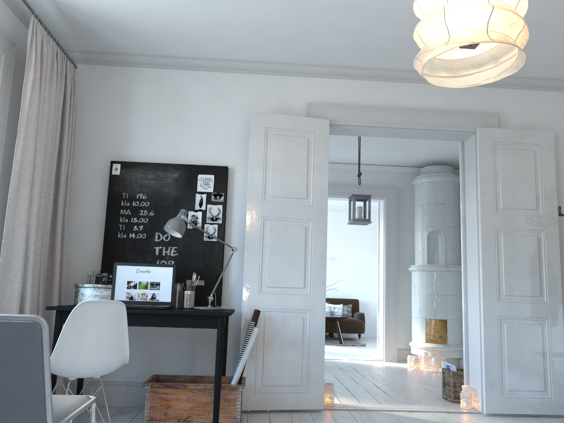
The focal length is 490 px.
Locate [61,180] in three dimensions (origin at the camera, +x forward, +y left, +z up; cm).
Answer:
(366, 165, 30)

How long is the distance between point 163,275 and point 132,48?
189 cm

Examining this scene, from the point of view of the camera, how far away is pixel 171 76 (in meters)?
4.15

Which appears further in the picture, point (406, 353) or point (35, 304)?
point (406, 353)

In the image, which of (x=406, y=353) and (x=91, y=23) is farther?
(x=406, y=353)

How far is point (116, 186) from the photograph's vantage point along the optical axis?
12.9 feet

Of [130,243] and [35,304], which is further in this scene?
[130,243]

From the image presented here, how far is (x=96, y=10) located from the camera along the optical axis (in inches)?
136

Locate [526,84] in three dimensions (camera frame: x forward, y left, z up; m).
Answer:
(4.27, -2.14, 1.19)

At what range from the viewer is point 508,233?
13.3 ft

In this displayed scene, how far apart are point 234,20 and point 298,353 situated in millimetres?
2524

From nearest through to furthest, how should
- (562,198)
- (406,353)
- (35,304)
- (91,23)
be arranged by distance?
1. (35,304)
2. (91,23)
3. (562,198)
4. (406,353)

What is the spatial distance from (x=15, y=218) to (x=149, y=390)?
1.40m

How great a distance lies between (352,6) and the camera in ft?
10.8

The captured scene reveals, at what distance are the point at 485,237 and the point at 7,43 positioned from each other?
12.6 feet

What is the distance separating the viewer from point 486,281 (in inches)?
156

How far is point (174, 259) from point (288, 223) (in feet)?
3.13

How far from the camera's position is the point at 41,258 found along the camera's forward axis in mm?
3379

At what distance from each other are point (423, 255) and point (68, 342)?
16.9 ft

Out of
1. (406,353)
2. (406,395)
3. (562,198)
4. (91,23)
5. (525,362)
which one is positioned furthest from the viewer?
(406,353)

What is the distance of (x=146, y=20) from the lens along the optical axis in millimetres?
3554

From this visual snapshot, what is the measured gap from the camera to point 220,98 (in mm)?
4150

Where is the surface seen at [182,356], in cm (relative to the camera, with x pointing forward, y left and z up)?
(382, 78, -107)
